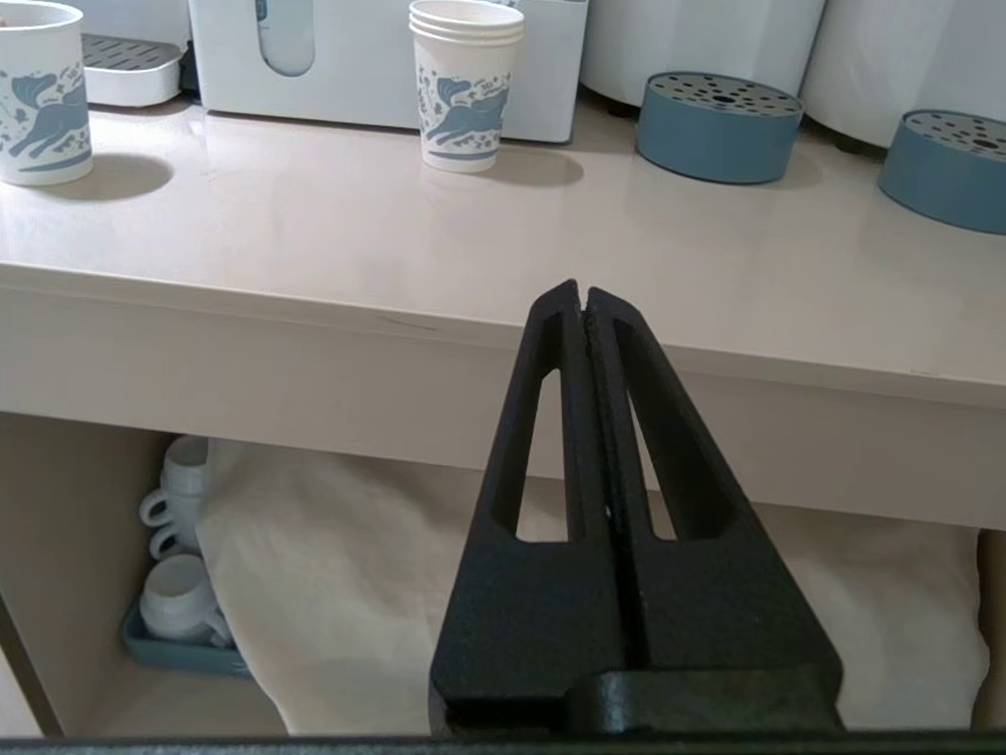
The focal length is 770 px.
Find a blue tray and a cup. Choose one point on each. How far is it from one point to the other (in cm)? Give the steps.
Blue tray: at (160, 653), depth ≈ 71.7 cm
Cup: at (9, 40), depth ≈ 39.0 cm
Offset in the image plane ≈ 45.5 cm
Depth offset = 71.7 − 39.0 = 32.7 cm
Straight-line distance = √(offset in the image plane² + depth offset²) = √(45.5² + 32.7²) = 56.0 cm
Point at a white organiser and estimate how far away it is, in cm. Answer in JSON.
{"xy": [353, 90], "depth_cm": 55.9}
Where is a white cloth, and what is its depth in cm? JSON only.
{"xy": [332, 528], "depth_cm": 67.3}
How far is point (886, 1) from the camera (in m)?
0.582
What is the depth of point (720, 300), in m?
0.407
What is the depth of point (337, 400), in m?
0.406
